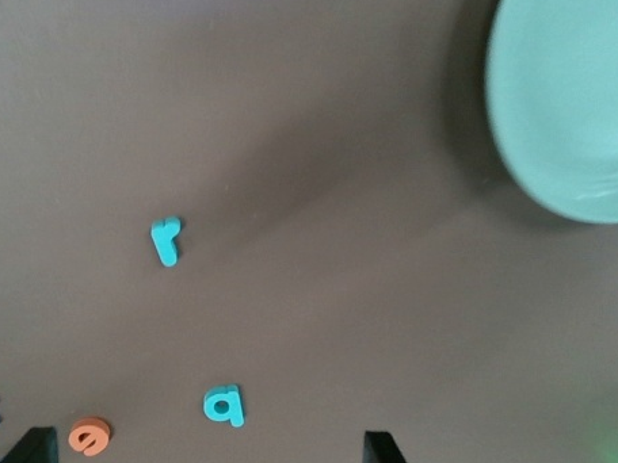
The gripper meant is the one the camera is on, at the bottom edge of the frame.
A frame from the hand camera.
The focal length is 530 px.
How much lateral travel brings the tool tip in line with the green plate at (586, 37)?
=> Looks like 19.2 centimetres right.
How far should I advance the hand so its fingertips are level with the green plate?
=> It's 13.2 centimetres.
